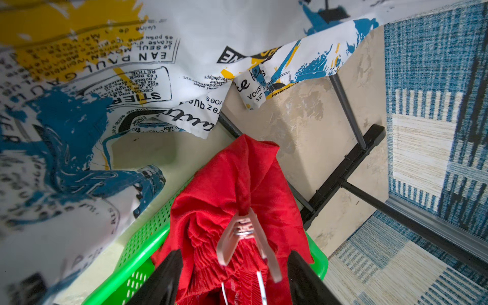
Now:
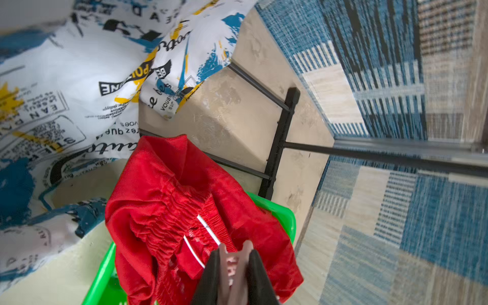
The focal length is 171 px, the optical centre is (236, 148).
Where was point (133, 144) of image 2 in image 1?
[209, 124]
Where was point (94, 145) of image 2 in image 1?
[172, 109]
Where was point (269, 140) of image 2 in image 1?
[327, 171]
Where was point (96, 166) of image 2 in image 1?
[163, 130]
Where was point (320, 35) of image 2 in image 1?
[450, 82]
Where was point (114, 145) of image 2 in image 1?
[191, 117]
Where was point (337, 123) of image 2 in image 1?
[402, 182]
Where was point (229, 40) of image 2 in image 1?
[348, 47]
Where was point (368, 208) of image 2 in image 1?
[401, 291]
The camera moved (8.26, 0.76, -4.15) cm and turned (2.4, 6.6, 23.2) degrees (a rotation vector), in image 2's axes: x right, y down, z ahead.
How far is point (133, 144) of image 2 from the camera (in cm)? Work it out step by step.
In image 1: (209, 124)
Lens distortion: small
Corrected for the turn = (209, 124) rotated by (-2.4, -6.6, -23.2) degrees = (183, 147)
Disparity in x = 183 - 133 = 50 px
Pixels from centre = 183 - 236 = -53 px
Depth = (focal length * move right - pixels from centre * move ahead) / disparity = (171 * 8.26 - (-53) * (-4.15)) / 50 = (1412.46 - 219.95) / 50 = 1192.51 / 50 = 23.9 cm
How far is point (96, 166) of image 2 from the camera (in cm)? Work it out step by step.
In image 1: (163, 130)
Lens distortion: small
Corrected for the turn = (163, 130) rotated by (-2.4, -6.6, -23.2) degrees = (139, 172)
Disparity in x = 139 - 96 = 43 px
Pixels from centre = 139 - 236 = -97 px
Depth = (focal length * move right - pixels from centre * move ahead) / disparity = (171 * 8.26 - (-97) * (-4.15)) / 43 = (1412.46 - 402.55) / 43 = 1009.91 / 43 = 23.5 cm
